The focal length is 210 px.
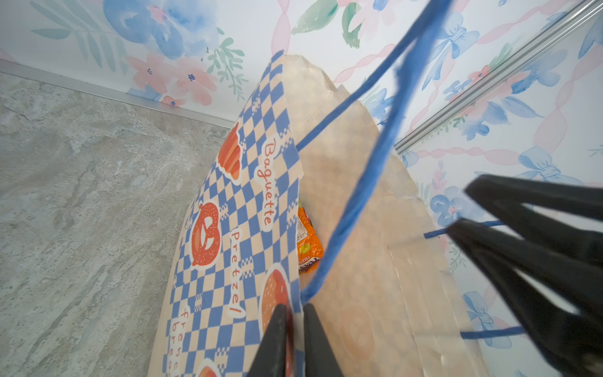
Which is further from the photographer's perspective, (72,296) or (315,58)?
(315,58)

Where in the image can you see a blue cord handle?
(355, 195)

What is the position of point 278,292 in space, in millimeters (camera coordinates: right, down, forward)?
(-9, 47, 105)

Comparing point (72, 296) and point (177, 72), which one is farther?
point (177, 72)

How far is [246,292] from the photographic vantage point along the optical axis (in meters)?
0.133

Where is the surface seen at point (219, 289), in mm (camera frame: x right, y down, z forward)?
(-58, 69, 160)

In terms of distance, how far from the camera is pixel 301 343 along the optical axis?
3.21 inches

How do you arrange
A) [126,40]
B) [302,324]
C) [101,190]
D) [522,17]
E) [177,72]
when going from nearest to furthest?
1. [302,324]
2. [101,190]
3. [126,40]
4. [177,72]
5. [522,17]

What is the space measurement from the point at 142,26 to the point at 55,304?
1.196ft

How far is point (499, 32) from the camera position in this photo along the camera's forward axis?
518 millimetres

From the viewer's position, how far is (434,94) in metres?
0.652

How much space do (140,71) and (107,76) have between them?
54 millimetres

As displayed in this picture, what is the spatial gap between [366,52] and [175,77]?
0.403 metres

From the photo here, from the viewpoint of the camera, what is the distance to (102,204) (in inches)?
11.24

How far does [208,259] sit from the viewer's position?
183mm

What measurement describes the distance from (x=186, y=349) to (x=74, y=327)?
0.516ft

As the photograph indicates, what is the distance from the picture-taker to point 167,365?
0.189 m

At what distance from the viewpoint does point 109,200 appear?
29.2 centimetres
